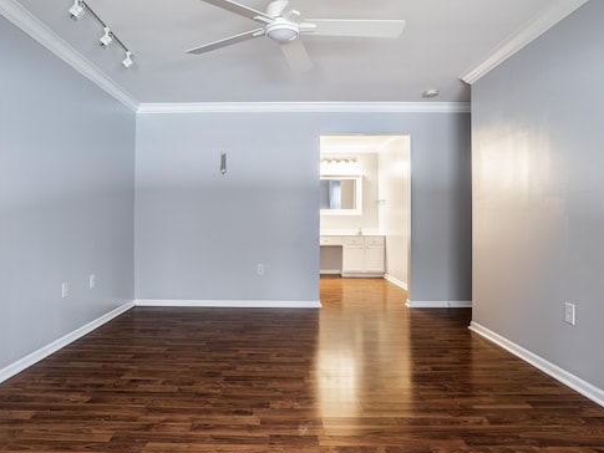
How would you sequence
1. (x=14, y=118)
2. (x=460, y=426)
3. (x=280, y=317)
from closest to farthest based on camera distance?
(x=460, y=426) < (x=14, y=118) < (x=280, y=317)

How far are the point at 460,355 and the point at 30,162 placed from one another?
343 cm

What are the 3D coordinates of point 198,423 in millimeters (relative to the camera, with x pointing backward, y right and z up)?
(-1774, -524, -995)

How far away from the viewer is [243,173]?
13.9 feet

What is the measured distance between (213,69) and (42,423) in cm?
289

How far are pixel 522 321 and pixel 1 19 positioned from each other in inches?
161

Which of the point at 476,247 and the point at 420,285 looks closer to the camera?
the point at 476,247

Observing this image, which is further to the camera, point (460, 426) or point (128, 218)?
point (128, 218)

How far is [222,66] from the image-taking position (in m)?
3.17

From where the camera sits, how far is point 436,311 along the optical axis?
409cm

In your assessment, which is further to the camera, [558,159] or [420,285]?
[420,285]

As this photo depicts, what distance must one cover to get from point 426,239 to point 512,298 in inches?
59.9

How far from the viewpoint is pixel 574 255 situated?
7.38ft

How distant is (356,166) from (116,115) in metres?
4.40

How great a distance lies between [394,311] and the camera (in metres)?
4.06

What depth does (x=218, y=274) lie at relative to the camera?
4.24 meters

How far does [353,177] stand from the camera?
689 cm

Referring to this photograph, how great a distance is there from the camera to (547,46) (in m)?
2.47

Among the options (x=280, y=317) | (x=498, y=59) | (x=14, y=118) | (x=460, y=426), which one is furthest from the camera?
(x=280, y=317)

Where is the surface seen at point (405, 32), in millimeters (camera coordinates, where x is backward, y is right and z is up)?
(-2644, 760, 1433)

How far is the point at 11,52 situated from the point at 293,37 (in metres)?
1.83

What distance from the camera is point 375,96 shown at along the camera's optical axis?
3970 mm

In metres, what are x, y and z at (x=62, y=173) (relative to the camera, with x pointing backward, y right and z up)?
(-2.77, -1.91, 0.42)
